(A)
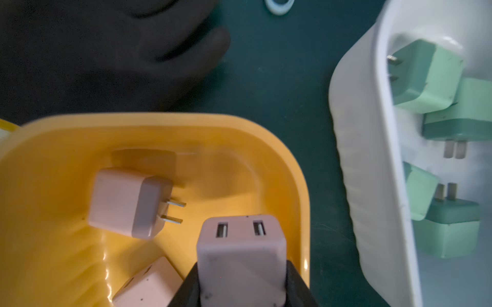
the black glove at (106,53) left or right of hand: Left.
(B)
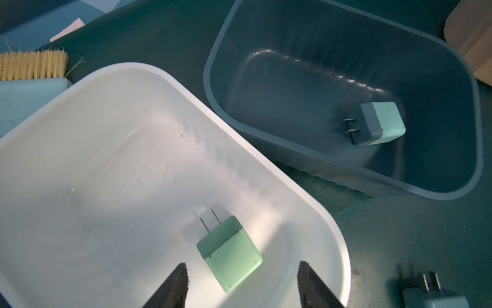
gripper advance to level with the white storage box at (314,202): 30 mm.
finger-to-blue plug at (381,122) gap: 196 mm.
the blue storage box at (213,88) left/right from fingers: Left by 25 mm.
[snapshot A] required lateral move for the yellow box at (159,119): Left.
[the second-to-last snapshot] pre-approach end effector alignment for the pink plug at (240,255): Left by 1 mm, then up by 24 mm.
